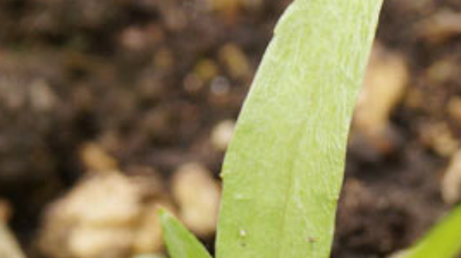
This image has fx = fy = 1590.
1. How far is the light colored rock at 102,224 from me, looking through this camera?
approximately 245 millimetres
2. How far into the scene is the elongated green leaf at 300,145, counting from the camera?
approximately 176 millimetres
